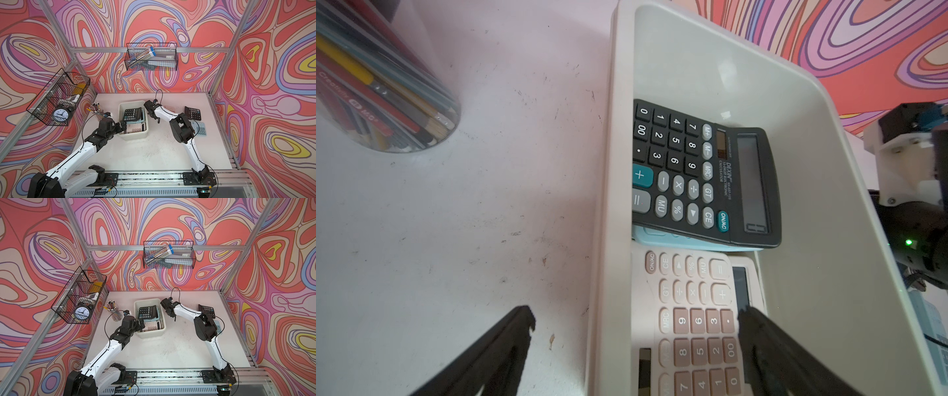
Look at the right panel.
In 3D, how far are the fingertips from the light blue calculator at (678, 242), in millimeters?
Approximately 121mm
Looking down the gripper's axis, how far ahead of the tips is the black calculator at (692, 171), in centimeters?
Approximately 12.7cm
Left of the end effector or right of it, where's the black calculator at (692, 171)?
Right
